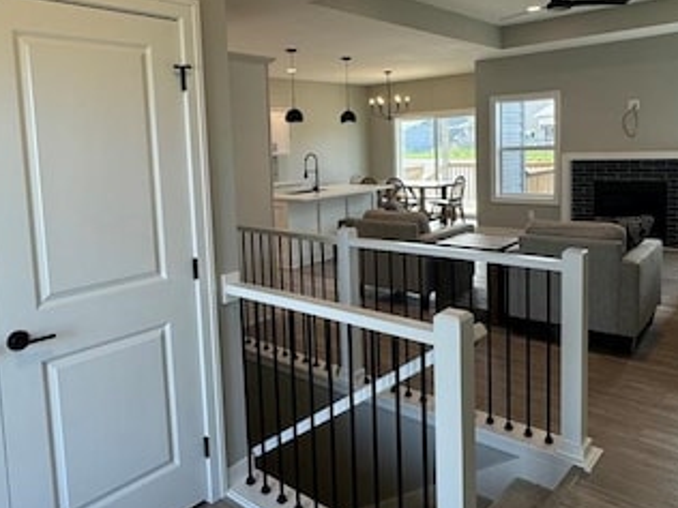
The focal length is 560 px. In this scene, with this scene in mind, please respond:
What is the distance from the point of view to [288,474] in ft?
13.2

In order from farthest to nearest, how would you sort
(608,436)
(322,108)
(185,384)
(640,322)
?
(322,108) > (640,322) > (608,436) > (185,384)

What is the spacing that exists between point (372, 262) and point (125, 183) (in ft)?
11.3

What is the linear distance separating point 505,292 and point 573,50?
4807 millimetres

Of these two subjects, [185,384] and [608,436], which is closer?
[185,384]

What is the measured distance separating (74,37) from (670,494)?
9.85 ft

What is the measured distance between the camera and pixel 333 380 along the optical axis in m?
3.73

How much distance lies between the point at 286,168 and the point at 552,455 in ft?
26.7

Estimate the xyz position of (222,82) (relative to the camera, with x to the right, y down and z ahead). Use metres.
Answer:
(-0.52, -0.76, 2.32)

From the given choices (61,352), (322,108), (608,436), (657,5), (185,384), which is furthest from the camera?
(322,108)

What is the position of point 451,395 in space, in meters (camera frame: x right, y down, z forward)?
(0.34, 0.42, 1.78)

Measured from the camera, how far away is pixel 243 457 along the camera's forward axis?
2692 millimetres

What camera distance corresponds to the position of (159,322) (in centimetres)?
222

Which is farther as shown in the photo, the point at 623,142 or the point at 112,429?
the point at 623,142

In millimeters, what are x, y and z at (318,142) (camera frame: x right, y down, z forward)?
(-437, -2255, 10764)

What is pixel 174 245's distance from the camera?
2.23 meters

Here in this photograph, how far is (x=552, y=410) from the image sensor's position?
11.0 ft

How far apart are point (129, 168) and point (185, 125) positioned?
29cm

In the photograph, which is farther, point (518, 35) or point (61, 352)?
point (518, 35)

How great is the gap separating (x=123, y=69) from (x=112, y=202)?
0.49 metres

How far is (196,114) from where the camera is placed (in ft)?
7.16

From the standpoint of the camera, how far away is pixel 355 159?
38.4 ft

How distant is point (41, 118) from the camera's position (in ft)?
5.82
